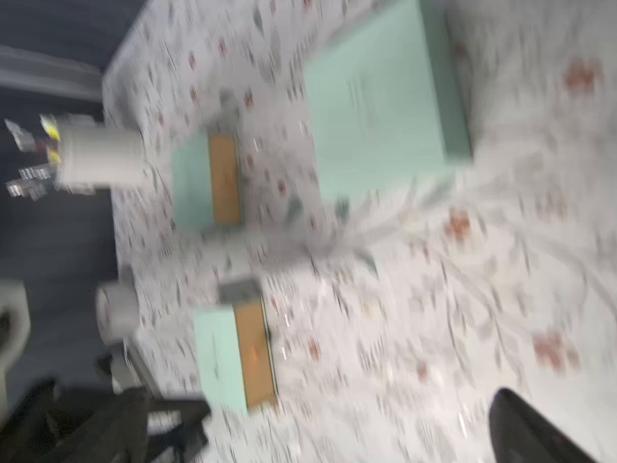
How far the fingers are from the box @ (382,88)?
16.7 cm
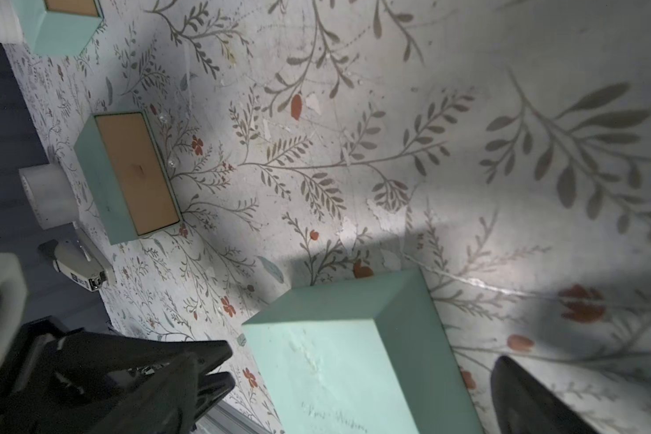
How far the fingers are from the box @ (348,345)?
0.9 cm
